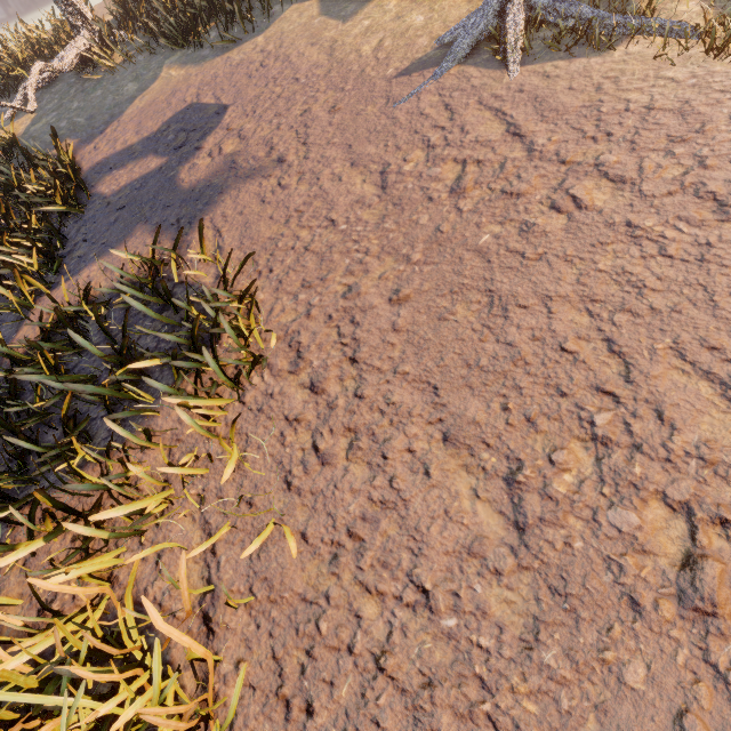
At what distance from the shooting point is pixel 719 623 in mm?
2498

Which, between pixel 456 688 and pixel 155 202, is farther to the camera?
pixel 155 202

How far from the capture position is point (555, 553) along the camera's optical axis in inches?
115

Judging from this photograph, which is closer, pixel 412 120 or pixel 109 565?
pixel 109 565

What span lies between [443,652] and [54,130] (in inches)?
539

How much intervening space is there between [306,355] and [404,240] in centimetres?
212

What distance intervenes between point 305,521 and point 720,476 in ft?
11.5

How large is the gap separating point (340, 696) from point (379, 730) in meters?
0.35

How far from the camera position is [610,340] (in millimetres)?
3615

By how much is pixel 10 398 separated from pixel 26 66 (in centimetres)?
1764

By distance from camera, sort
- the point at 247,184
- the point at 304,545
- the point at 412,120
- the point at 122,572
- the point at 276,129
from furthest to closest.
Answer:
1. the point at 276,129
2. the point at 247,184
3. the point at 412,120
4. the point at 122,572
5. the point at 304,545

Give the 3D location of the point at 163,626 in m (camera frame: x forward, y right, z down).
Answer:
(2.79, -1.54, 1.99)

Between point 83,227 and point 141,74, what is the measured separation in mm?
6925

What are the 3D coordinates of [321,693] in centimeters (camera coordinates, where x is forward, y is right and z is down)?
(288, -35, 259)

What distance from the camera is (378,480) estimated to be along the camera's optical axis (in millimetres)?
3580

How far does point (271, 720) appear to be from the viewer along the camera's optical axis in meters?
2.89

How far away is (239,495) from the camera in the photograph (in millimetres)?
3904

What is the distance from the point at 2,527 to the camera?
4.57 m

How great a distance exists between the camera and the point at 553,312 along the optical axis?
3.93 meters

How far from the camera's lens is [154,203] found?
7.57m

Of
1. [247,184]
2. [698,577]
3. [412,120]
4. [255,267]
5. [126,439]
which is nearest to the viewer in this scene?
[698,577]

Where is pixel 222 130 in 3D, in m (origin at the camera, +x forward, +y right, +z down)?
(8.22, -3.22, -5.28)

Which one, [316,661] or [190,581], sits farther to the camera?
[190,581]
